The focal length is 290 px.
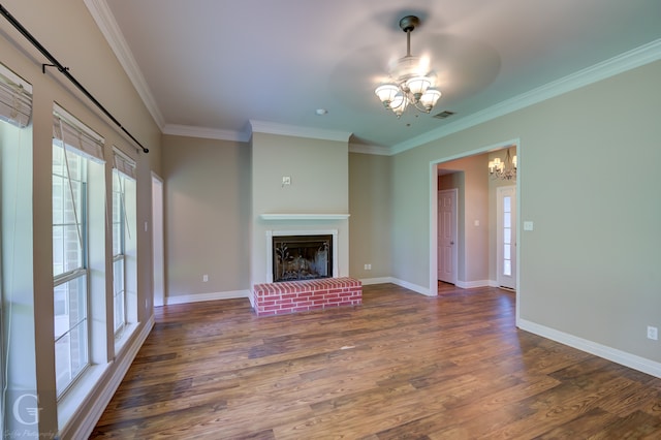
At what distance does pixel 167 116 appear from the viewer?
4.05m

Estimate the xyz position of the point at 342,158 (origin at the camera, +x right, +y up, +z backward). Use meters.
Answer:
(0.21, 1.07, -4.98)

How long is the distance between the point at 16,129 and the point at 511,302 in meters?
5.83

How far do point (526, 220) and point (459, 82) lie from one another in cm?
185

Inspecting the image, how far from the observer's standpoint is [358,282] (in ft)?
15.1

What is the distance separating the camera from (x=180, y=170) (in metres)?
4.58

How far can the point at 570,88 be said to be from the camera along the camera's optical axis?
3.02 meters

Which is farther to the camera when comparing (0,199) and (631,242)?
(631,242)

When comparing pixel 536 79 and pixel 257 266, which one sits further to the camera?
pixel 257 266

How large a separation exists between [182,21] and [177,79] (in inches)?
39.5

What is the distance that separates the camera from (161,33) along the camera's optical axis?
2.28m

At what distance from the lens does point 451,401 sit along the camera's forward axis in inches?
84.4

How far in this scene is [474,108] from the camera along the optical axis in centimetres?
383

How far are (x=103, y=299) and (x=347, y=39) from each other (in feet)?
9.15

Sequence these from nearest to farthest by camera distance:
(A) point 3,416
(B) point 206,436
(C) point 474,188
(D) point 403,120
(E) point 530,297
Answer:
(A) point 3,416 < (B) point 206,436 < (E) point 530,297 < (D) point 403,120 < (C) point 474,188

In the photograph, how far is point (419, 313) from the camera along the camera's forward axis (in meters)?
4.13

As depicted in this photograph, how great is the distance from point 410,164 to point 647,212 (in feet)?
11.1

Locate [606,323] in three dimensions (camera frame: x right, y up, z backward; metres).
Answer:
(2.70, -1.01, -2.78)

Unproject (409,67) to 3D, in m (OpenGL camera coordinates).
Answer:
(0.65, 1.25, -2.35)

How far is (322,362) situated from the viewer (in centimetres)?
273

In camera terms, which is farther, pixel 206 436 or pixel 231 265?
pixel 231 265

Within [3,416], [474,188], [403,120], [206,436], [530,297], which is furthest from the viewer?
[474,188]

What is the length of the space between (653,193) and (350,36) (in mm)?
2935
